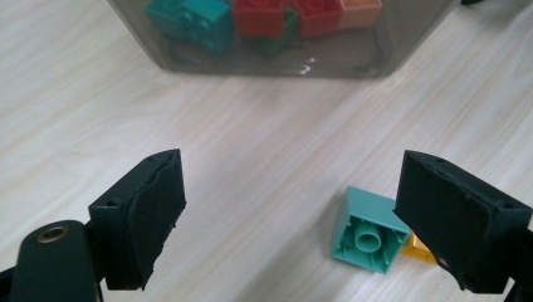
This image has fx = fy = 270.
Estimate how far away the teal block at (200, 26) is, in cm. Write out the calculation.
Real size: about 3.2 cm
Opposite edges: (180, 26), (233, 26)
Size in pixels = 233 - 180 = 53 px
Distance = focal length * real size / size in pixels = 270 * 3.2 / 53 = 16.3 cm
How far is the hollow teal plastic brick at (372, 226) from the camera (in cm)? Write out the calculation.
Real size: about 4.0 cm
Opposite edges: (359, 265), (382, 197)
Size in pixels = sqrt((382 - 359)^2 + (265 - 197)^2) = 72 px
Distance = focal length * real size / size in pixels = 270 * 4.0 / 72 = 15.0 cm
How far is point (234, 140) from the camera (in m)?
0.190
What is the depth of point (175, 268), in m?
0.158
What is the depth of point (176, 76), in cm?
21.2
